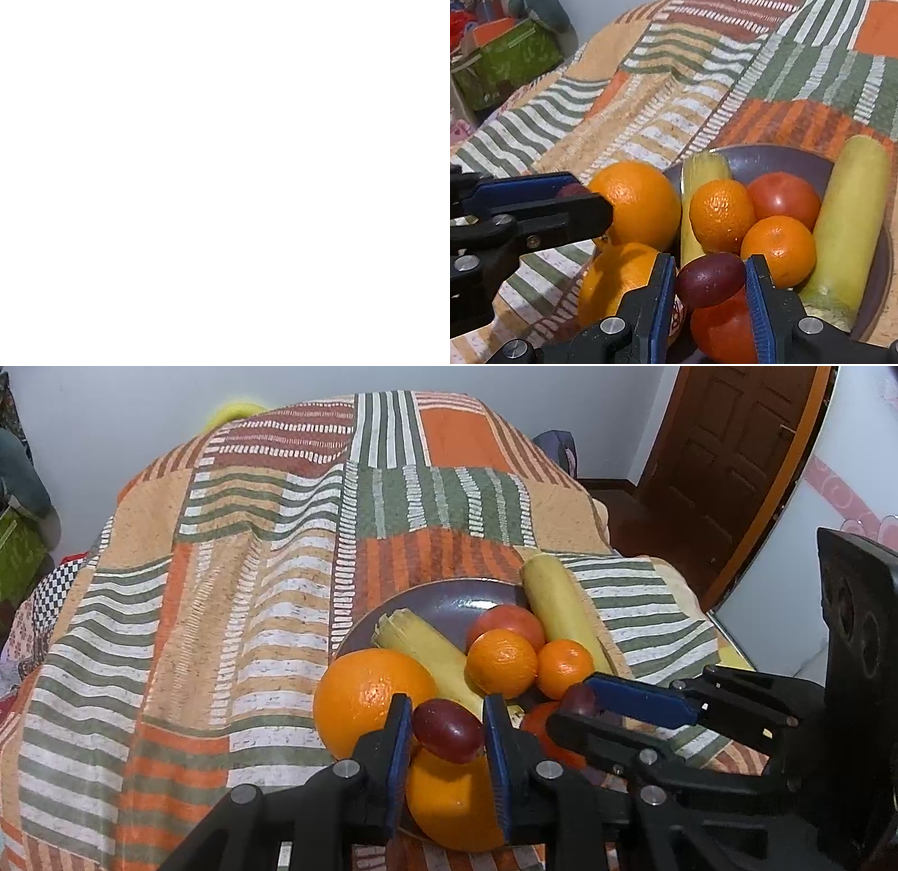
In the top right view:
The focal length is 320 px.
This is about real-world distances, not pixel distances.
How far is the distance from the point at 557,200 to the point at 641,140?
0.624ft

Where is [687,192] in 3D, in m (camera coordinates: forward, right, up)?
(0.210, 0.009, -0.007)

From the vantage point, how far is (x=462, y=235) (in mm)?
80

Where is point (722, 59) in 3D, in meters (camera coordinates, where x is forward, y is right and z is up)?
(0.392, 0.059, 0.159)

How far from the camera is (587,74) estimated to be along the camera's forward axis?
1.534 feet

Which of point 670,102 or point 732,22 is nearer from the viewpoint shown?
point 670,102

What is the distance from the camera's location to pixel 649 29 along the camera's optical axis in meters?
0.45

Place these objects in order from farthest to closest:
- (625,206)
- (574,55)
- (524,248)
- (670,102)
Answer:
(574,55)
(670,102)
(625,206)
(524,248)

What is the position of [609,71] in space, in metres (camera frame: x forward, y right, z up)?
(0.443, -0.096, 0.160)

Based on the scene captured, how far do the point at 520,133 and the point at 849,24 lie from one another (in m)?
0.47

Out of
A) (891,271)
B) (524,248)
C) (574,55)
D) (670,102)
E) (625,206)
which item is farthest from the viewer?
(574,55)

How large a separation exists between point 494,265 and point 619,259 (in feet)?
0.27

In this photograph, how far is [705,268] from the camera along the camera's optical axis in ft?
0.37

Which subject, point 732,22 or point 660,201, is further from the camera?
point 732,22

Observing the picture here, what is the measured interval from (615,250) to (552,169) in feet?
0.64

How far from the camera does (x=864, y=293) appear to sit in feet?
0.45

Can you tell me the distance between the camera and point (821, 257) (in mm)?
139

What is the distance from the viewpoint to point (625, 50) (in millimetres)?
443

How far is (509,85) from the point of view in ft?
3.43

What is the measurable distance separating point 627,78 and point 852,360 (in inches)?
15.95

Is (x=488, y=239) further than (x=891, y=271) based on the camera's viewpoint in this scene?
No

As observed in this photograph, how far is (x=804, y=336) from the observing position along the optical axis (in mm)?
69

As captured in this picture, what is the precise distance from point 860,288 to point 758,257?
0.06 metres
